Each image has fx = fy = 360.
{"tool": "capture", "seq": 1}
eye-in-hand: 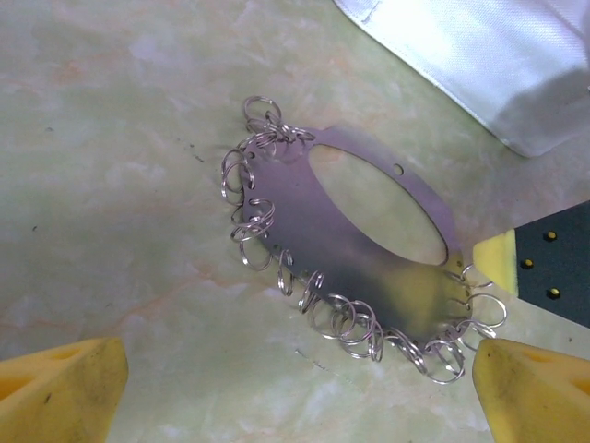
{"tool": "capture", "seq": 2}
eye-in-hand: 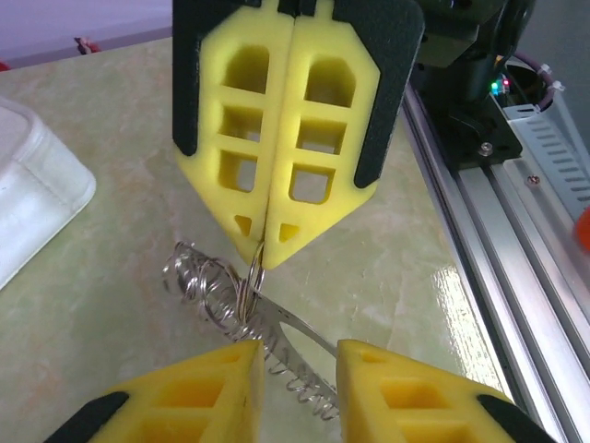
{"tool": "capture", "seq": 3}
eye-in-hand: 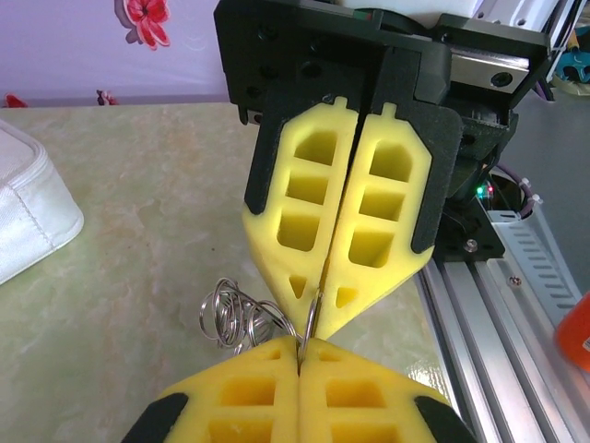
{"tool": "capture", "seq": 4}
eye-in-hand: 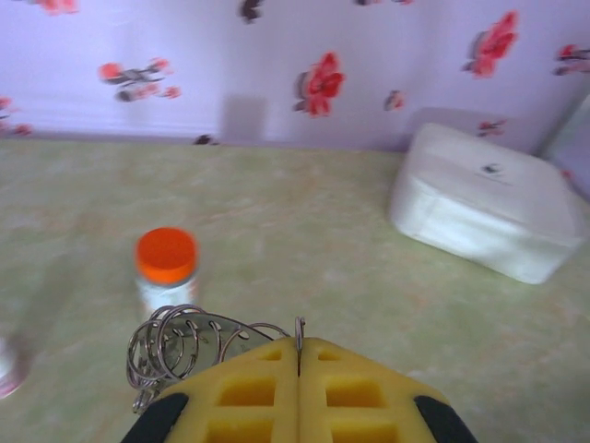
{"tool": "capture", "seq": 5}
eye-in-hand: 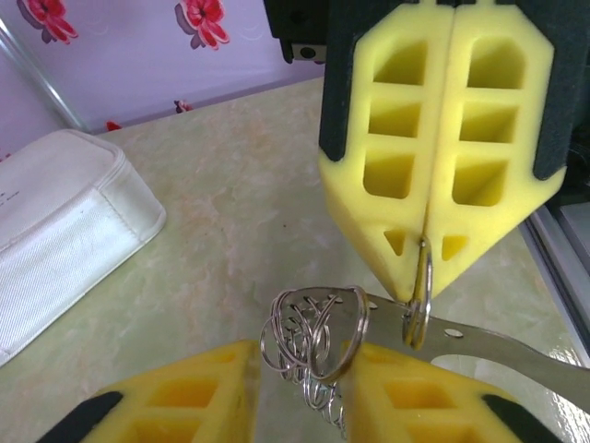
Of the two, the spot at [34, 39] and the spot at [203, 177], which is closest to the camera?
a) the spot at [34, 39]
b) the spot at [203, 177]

b)

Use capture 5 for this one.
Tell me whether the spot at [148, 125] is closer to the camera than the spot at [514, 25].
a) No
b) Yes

a)

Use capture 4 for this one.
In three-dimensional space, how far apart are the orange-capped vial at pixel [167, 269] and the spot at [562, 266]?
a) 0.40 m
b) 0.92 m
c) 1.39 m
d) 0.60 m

d)

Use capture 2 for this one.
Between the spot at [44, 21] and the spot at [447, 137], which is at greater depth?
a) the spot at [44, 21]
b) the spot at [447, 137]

a)

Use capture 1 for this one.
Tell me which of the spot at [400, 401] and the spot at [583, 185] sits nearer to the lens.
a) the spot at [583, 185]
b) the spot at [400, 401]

b)

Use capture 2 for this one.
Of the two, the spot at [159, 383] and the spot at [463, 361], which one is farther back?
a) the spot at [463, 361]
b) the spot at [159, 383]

a)

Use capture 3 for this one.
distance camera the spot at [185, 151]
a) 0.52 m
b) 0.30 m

a)

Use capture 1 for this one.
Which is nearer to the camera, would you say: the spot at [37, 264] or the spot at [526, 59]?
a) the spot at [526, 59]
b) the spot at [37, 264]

b)

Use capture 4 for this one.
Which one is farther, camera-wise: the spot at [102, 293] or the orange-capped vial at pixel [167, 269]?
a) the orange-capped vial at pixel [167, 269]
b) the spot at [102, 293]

b)

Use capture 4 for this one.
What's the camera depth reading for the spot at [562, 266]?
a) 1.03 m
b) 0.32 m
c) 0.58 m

c)

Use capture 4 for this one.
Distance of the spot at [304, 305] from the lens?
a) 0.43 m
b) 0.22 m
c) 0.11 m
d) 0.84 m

a)

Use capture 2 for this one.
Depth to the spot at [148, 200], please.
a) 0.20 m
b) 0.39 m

b)

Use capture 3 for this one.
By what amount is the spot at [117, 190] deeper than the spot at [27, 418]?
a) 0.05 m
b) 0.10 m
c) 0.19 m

c)

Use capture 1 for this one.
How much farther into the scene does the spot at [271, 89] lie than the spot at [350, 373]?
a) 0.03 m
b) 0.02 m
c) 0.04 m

c)

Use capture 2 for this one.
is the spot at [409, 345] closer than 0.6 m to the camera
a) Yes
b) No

a)

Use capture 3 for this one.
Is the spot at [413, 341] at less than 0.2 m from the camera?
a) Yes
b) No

b)

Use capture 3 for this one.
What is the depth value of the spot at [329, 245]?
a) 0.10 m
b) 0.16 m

a)

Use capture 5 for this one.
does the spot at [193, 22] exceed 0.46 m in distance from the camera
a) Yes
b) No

a)

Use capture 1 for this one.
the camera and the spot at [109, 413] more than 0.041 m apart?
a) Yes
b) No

a)

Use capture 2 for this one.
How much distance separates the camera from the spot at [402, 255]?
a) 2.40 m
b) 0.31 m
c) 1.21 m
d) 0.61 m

b)

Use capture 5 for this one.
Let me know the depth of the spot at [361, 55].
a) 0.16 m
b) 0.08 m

b)

